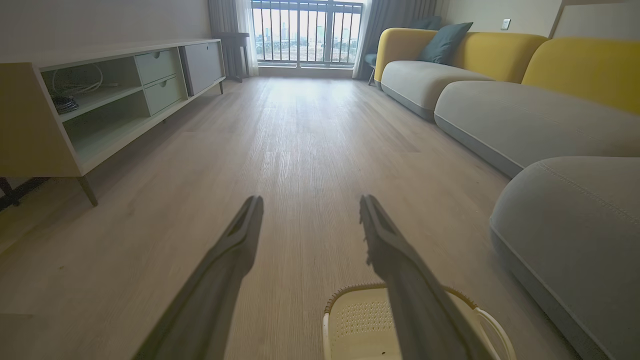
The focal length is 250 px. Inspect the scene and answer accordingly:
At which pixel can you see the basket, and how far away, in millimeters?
[349, 319], 515 millimeters

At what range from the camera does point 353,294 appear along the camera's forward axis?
0.49 meters

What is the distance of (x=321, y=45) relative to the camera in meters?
3.69

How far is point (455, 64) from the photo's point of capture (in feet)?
7.62

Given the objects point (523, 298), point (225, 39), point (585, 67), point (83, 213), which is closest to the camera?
point (523, 298)

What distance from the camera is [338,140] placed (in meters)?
1.57

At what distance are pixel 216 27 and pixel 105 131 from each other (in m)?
2.71

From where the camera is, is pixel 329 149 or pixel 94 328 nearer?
pixel 94 328

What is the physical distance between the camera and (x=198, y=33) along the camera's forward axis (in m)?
2.71

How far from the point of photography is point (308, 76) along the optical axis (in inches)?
145.29

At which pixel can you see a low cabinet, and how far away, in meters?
(99, 100), 0.951 meters

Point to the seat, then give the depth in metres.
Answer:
[575,225], 0.477 metres

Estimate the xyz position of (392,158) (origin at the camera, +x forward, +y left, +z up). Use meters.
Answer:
(1.354, -0.414, 0.082)

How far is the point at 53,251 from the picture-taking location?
73.4 centimetres

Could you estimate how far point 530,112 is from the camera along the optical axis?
104.7cm

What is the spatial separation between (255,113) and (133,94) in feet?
3.06

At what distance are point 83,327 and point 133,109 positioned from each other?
1049 millimetres

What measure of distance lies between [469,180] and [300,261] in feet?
3.01

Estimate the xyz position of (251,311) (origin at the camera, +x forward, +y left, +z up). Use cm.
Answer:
(59.7, 16.3, -33.9)

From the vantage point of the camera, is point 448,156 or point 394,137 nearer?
point 448,156
